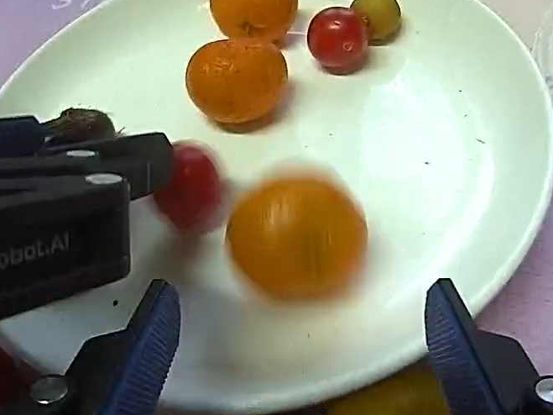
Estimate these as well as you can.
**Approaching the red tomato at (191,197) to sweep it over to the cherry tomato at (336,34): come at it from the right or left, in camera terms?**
left

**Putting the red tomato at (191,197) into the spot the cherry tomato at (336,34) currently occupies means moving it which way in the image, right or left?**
right

